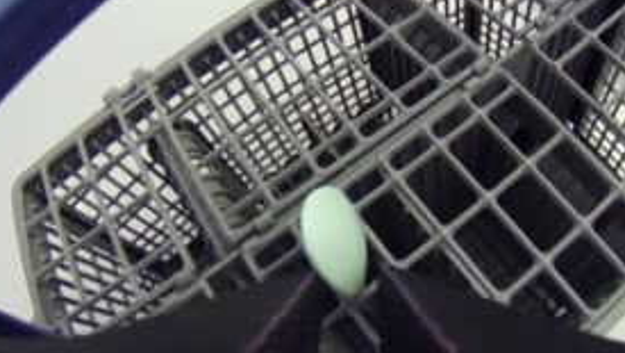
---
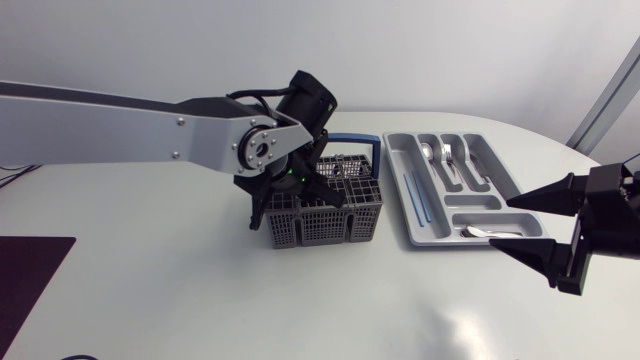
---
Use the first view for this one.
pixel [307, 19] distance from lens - 160mm.
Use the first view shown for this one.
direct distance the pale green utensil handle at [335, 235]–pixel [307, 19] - 81mm.
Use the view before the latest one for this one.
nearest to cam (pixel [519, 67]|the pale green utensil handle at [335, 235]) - The pale green utensil handle at [335, 235].
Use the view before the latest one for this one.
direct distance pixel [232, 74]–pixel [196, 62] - 17mm.
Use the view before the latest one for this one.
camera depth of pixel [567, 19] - 138mm.
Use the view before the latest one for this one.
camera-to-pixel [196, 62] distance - 166mm.
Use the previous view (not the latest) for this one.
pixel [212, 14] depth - 341mm.
